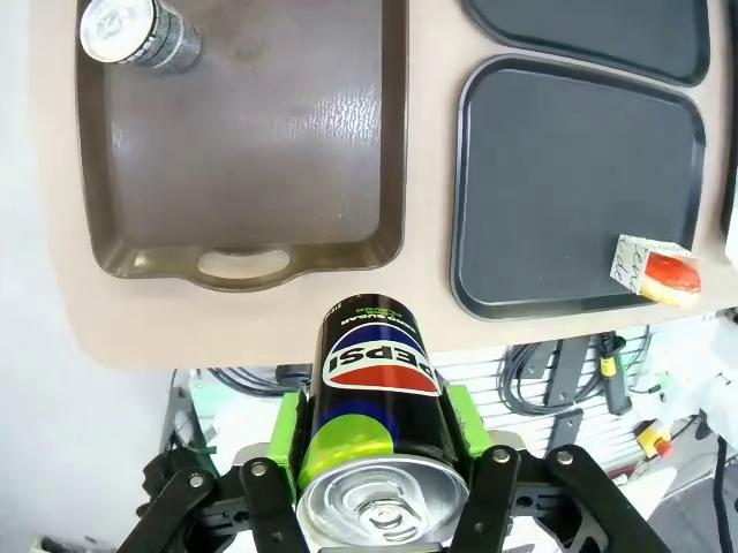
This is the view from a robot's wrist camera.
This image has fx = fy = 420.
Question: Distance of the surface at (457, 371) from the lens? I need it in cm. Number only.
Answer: 65.0

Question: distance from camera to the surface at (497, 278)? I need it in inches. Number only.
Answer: 16.4

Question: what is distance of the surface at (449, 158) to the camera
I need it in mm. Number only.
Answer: 364

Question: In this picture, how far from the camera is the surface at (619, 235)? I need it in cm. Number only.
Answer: 41.7

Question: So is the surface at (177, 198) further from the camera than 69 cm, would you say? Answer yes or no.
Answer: No.

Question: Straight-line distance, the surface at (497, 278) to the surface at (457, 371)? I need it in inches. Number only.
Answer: 10.9

